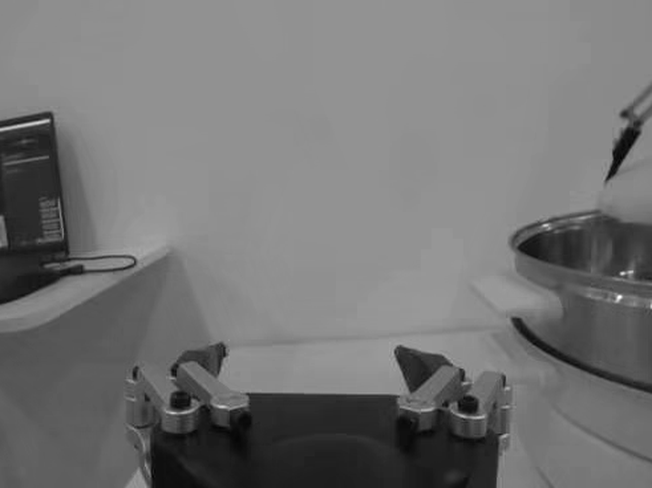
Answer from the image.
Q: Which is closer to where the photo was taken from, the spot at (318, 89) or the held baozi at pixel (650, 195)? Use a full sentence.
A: In this photo, of the spot at (318, 89) and the held baozi at pixel (650, 195), the one closer to the camera is the held baozi at pixel (650, 195).
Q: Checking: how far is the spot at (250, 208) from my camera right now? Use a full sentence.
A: From the lens, the spot at (250, 208) is about 0.752 m away.
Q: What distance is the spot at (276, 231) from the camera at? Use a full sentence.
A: The z-distance from the camera to the spot at (276, 231) is 0.753 m.
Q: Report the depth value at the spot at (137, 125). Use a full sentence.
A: The z-distance from the camera to the spot at (137, 125) is 0.750 m.
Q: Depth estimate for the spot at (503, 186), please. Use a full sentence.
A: The depth of the spot at (503, 186) is 0.704 m.
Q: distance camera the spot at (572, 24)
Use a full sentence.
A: The spot at (572, 24) has a depth from the camera of 0.658 m.
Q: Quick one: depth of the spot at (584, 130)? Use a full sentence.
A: Looking through the camera, the spot at (584, 130) is about 0.681 m away.
